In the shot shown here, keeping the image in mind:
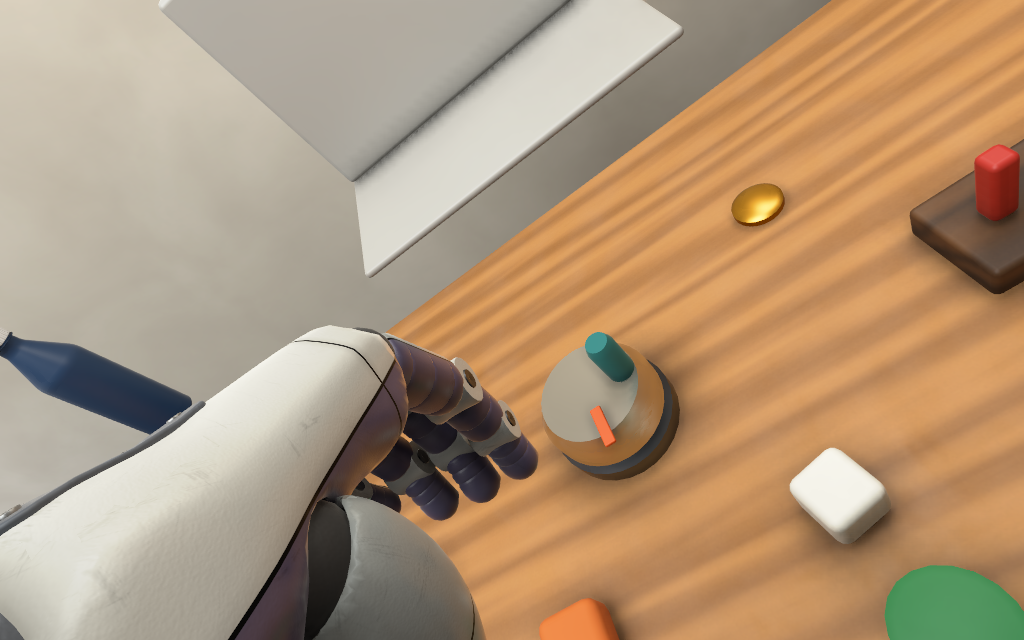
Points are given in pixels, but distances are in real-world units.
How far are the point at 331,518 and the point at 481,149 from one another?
2.169 feet

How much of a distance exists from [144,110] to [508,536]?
1.158 metres

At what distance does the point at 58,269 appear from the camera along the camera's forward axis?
1.322 meters

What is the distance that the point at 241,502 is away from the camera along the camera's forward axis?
80mm

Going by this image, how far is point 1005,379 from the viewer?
32.1 cm

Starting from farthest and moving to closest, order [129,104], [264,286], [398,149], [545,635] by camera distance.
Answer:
[264,286]
[129,104]
[398,149]
[545,635]

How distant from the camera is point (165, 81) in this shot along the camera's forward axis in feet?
3.700

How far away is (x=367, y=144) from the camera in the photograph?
83.4 cm

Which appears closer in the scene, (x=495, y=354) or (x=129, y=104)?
(x=495, y=354)

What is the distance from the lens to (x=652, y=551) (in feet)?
1.249

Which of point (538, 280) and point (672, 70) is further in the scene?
point (672, 70)

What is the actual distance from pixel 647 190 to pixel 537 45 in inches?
13.01

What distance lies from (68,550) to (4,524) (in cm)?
1.2

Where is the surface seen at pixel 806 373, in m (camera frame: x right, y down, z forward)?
(0.192, 0.035, 0.384)

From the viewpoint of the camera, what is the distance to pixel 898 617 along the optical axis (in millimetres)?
261

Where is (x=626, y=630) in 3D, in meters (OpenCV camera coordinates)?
(0.071, 0.193, 0.365)

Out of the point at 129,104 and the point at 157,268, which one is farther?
the point at 157,268

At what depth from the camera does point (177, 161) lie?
1231mm

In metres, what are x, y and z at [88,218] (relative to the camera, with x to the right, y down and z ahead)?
(-0.910, -0.218, 1.263)

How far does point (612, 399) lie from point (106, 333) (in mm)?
1514

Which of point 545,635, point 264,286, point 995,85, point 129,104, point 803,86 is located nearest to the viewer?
point 545,635

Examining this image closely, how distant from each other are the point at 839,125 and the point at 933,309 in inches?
7.32

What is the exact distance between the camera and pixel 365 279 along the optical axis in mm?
1550
